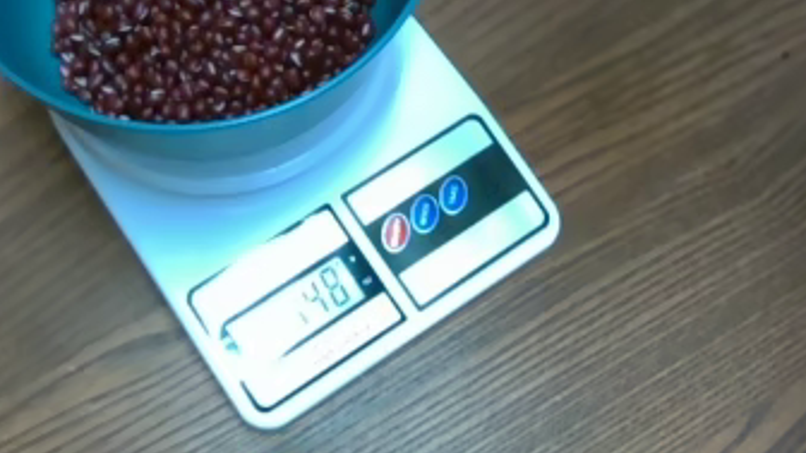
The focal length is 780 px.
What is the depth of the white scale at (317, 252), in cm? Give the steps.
Real size ≈ 15.1 cm
Edges: (155, 280), (463, 80)
Size in the image = √((463 − 155)² + (280 − 80)²) = 367 px
Depth = focal length × real size ÷ size in the image = 780 × 15.1 ÷ 367 = 32.1 cm
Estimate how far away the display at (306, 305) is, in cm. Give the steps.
Real size ≈ 5.2 cm
Edges: (239, 349), (352, 276)
Size in the image = √((352 − 239)² + (349 − 276)²) = 135 px
Depth = focal length × real size ÷ size in the image = 780 × 5.2 ÷ 135 = 30.0 cm
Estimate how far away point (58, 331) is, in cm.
31.8
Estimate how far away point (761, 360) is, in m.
0.318
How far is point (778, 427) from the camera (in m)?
0.311
